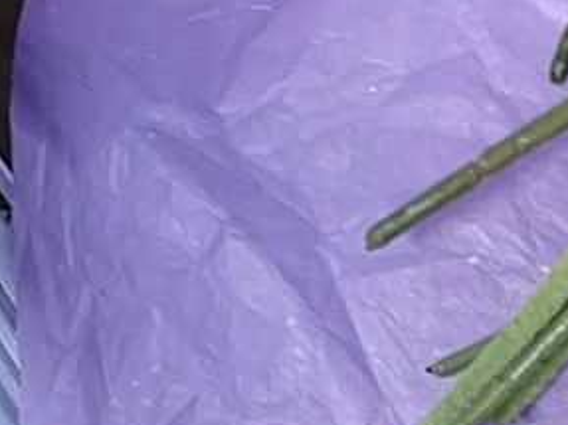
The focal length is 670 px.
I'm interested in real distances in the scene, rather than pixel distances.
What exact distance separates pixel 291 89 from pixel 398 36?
36 millimetres

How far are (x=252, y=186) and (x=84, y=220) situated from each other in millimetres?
74

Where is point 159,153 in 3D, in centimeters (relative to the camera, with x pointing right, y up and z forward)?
(-4.1, 2.0, 22.0)

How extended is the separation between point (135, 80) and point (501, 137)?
0.417ft

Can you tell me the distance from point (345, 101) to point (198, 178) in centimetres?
5.4

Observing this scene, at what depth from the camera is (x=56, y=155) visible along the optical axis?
24.7 cm

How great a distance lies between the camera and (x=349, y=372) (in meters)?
0.18

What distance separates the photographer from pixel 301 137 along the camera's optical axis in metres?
0.19

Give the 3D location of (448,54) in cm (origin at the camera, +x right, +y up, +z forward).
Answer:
(4.3, 4.2, 17.1)

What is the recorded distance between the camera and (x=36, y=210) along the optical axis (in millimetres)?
253

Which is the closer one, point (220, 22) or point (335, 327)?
point (335, 327)

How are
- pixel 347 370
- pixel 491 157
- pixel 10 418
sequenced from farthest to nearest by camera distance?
pixel 10 418
pixel 347 370
pixel 491 157

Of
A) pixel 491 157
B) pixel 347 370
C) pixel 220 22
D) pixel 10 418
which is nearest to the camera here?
pixel 491 157

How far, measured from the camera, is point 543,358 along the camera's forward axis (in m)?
0.14

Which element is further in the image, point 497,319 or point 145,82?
point 145,82

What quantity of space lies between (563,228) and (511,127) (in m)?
0.03

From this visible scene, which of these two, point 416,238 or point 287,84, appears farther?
point 287,84

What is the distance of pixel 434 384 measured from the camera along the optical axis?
6.55 inches

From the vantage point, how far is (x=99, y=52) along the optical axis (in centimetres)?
23.9

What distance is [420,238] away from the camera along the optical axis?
172 millimetres

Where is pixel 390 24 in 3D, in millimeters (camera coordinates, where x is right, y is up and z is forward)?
(30, 52, 180)

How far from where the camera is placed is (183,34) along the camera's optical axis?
21.8 cm

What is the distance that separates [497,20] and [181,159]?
10.7 centimetres
